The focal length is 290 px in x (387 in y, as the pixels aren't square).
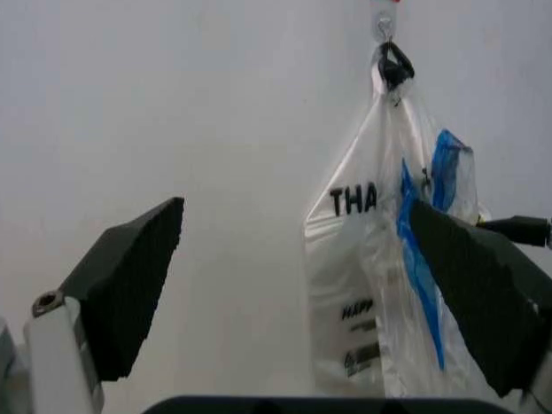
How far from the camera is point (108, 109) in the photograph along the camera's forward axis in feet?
1.336

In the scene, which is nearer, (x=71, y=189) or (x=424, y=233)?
(x=424, y=233)

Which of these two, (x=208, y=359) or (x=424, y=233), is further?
(x=208, y=359)

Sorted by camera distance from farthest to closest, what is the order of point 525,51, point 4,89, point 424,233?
1. point 525,51
2. point 4,89
3. point 424,233

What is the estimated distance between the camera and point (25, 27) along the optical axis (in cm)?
38.5

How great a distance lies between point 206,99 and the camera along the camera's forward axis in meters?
0.427

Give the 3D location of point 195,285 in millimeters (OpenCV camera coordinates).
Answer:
(-125, 91, 442)

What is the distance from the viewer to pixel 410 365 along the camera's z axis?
1.661ft

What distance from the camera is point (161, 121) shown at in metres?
0.419

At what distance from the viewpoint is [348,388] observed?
19.03 inches

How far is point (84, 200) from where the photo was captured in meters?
0.410

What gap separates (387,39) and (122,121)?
419 mm

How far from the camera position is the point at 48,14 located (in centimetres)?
38.8

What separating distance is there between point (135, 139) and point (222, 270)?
0.196 m

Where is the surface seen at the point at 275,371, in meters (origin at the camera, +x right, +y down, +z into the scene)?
(-0.002, 0.203, 0.471)

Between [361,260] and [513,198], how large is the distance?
0.299 metres

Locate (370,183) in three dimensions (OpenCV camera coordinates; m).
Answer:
(0.149, -0.028, 0.452)

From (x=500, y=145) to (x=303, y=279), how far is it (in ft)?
1.269

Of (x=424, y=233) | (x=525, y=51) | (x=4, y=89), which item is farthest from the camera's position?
(x=525, y=51)

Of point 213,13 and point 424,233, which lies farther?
point 213,13

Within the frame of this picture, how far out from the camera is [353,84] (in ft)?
1.504

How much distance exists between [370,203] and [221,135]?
0.244 metres

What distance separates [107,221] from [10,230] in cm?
13.2
